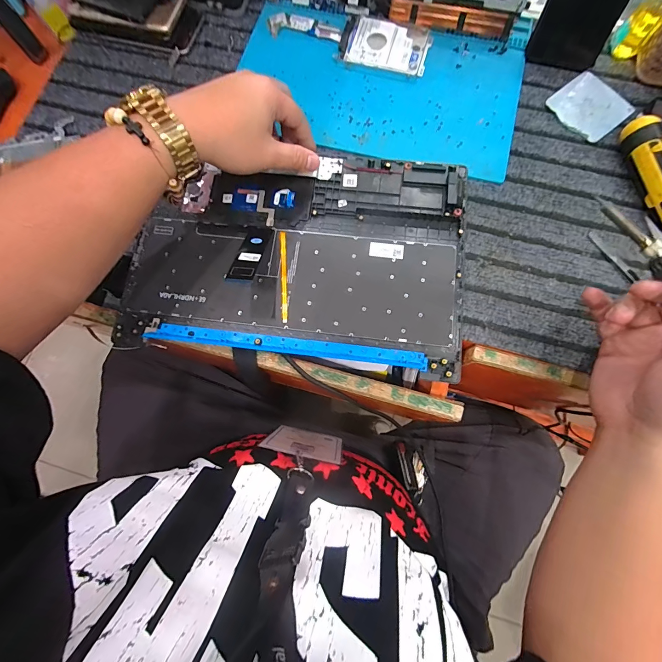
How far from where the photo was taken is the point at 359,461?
0.424m

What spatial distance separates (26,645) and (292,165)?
382mm

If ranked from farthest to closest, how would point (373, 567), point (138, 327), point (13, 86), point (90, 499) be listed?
point (13, 86) > point (138, 327) > point (373, 567) > point (90, 499)

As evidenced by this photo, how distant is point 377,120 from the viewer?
40.8 cm

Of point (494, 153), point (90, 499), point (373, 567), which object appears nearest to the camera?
point (90, 499)

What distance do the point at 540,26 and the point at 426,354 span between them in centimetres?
42.6

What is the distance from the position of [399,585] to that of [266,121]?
0.408 m

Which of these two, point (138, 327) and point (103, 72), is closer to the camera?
point (138, 327)

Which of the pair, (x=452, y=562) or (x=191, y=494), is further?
(x=452, y=562)

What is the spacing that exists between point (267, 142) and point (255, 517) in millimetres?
348

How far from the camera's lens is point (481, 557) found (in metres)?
0.418

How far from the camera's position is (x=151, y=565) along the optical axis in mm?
229

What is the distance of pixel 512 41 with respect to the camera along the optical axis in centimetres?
43.3

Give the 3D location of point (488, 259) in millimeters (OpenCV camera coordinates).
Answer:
(169, -77, 365)

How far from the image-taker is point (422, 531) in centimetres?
37.5

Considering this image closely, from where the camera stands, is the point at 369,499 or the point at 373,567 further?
the point at 369,499

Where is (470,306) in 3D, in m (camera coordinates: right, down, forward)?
(0.144, -0.025, 0.351)

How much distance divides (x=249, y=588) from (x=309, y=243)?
308 millimetres

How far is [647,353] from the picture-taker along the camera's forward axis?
28.4cm

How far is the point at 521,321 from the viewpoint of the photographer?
0.346 meters

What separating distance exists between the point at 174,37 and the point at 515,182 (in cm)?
47.0

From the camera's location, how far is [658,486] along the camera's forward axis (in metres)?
0.247

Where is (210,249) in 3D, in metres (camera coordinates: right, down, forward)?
(-0.131, -0.089, 0.370)
